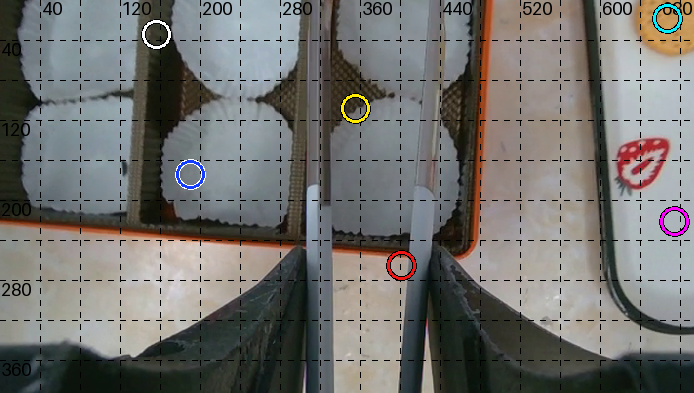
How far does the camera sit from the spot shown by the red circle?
32.1 cm.
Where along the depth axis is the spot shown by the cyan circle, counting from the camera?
27.2 cm.
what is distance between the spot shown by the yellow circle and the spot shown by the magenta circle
21.8 cm.
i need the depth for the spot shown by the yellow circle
30.9 cm.
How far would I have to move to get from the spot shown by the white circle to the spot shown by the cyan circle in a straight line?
32.0 cm.
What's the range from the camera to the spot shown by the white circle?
30.8 cm.
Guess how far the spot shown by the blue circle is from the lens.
32.6 cm.
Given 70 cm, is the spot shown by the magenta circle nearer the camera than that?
Yes.
